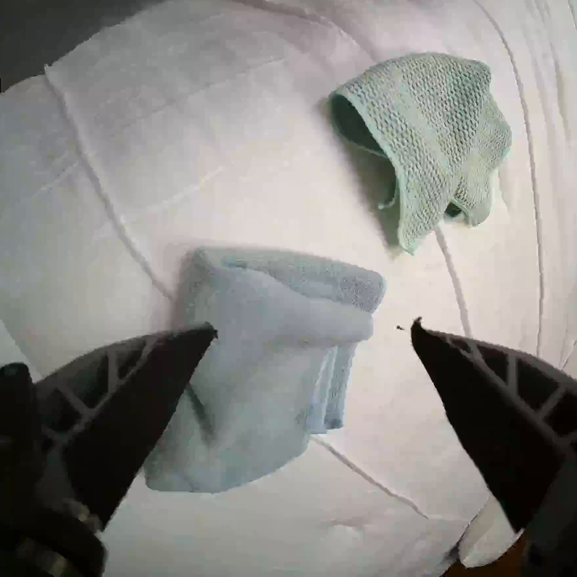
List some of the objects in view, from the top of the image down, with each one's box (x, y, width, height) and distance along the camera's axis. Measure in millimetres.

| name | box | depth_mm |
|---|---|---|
| green cloth | [331, 53, 180, 199] | 248 |
| light blue cloth | [145, 249, 239, 243] | 179 |

